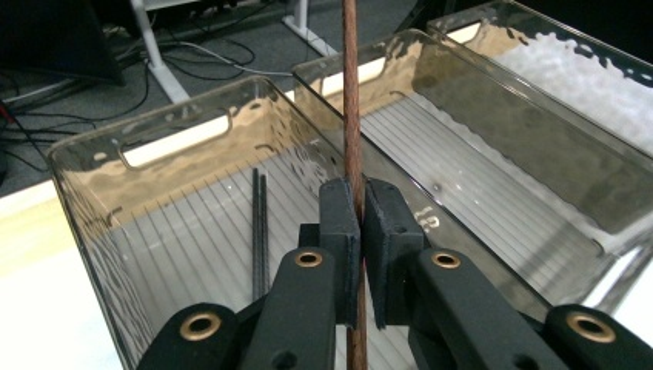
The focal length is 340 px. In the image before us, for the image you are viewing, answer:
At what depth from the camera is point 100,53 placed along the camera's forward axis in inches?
43.37

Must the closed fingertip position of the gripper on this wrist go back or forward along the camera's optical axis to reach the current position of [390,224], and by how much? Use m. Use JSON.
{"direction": "back", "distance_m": 0.035}

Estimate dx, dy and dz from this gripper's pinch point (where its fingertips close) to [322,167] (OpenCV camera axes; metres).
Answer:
(-0.013, -0.021, 0.140)

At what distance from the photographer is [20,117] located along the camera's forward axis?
1.212 m

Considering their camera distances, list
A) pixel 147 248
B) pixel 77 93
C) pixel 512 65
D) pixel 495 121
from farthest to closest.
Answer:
pixel 77 93, pixel 512 65, pixel 495 121, pixel 147 248

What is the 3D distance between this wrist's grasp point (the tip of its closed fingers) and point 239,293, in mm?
154

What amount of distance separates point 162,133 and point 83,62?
1.223 m

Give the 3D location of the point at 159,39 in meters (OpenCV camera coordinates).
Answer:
(-0.796, -0.693, 1.581)

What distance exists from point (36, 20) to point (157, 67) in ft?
1.332

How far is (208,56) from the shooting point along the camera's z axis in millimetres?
1546

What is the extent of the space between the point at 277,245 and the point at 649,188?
28.1 centimetres

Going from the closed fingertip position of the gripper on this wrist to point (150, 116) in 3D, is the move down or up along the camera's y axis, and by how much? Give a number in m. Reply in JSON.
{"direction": "up", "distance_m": 0.055}

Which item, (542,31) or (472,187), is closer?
(472,187)

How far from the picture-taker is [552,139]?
28.1 centimetres

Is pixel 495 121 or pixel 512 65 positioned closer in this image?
pixel 495 121

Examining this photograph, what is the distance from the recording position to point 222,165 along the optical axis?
0.296 m

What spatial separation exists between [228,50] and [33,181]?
0.948 meters

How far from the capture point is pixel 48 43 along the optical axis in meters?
1.125

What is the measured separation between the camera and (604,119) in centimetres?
38.1

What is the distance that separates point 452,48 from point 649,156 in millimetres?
179

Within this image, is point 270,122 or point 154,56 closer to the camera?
point 270,122

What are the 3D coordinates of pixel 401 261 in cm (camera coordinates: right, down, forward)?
(1.7, 1.7, 7.6)

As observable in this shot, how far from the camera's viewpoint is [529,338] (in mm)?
51

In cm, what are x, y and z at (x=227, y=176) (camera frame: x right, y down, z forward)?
(-8.7, -0.7, 29.2)

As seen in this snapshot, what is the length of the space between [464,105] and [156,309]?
32.4cm

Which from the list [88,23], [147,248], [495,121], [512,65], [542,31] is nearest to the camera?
[147,248]

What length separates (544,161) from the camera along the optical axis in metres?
0.298
